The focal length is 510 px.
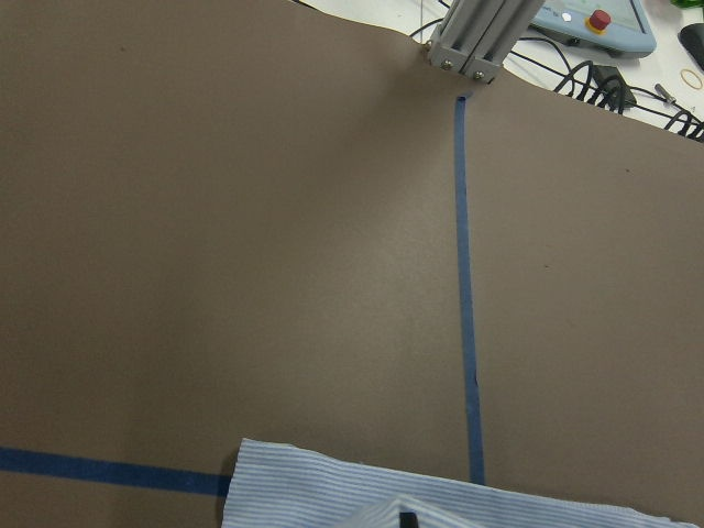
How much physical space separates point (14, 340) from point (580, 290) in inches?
15.25

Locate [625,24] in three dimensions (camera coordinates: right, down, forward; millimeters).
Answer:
(423, -376, 790)

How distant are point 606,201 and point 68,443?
457 mm

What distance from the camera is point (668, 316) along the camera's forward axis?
42.7 cm

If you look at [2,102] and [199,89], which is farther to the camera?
[199,89]

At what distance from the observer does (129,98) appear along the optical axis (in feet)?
1.18

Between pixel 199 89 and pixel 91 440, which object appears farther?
pixel 199 89

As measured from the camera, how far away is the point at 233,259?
12.91 inches

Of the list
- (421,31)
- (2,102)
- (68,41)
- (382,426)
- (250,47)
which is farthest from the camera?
(421,31)

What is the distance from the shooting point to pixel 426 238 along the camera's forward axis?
38.4 centimetres

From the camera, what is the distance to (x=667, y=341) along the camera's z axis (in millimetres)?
414

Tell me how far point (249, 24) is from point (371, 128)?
138 millimetres

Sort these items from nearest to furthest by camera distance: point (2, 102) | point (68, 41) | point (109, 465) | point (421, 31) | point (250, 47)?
point (109, 465) → point (2, 102) → point (68, 41) → point (250, 47) → point (421, 31)

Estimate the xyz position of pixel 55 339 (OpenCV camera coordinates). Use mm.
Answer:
(-159, 39, 274)

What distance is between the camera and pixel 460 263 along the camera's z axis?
0.38 metres

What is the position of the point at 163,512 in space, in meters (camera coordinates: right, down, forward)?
(-0.094, 0.121, 0.252)

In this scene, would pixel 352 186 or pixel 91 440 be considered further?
pixel 352 186

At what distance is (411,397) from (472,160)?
21.9 centimetres

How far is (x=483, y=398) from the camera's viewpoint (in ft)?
1.11

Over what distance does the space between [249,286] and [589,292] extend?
27.1 cm

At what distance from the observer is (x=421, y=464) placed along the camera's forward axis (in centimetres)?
30.4

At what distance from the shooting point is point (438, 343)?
0.35 metres

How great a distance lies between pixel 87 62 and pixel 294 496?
32.5 cm
